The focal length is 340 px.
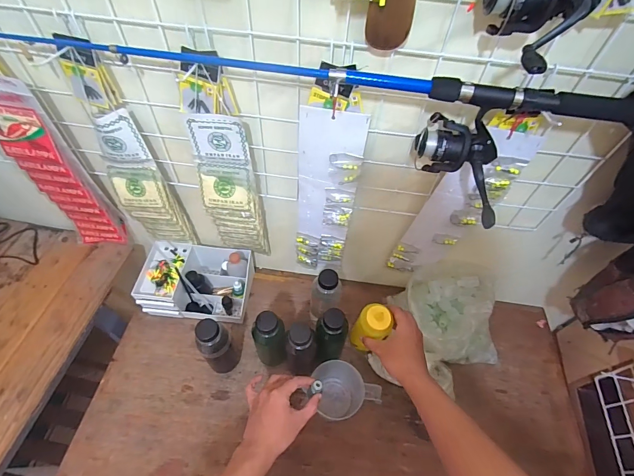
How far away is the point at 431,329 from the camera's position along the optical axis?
70.9 cm

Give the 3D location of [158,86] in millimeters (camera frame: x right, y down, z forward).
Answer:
(-237, -227, 511)

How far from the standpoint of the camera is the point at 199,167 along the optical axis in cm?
57.4

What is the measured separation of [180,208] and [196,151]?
0.193m

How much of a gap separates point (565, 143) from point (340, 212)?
13.75 inches

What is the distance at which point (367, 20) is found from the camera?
380 mm

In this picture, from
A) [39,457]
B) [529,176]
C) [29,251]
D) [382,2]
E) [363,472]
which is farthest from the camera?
[39,457]

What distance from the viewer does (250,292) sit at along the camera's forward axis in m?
0.840

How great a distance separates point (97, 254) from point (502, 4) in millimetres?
867

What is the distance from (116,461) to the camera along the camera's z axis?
2.092ft

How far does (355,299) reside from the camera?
2.808ft

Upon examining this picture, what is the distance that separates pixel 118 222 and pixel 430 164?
2.242 feet

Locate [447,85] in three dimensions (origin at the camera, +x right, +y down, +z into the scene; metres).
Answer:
(0.147, -0.172, 0.385)

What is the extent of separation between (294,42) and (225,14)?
0.285 ft

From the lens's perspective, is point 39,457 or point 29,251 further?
point 39,457

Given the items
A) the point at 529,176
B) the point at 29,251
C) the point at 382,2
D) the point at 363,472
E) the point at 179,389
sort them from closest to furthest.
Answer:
the point at 382,2, the point at 529,176, the point at 363,472, the point at 179,389, the point at 29,251

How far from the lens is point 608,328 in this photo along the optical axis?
1.996 ft

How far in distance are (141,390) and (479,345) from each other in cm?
71.2

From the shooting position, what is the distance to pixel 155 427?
0.668 metres

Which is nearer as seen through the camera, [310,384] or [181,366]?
[310,384]

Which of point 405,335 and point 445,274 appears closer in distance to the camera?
point 405,335

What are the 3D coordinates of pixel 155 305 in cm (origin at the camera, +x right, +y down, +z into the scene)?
(-35.4, 14.9, 75.1)

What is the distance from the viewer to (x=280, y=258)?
2.761 feet
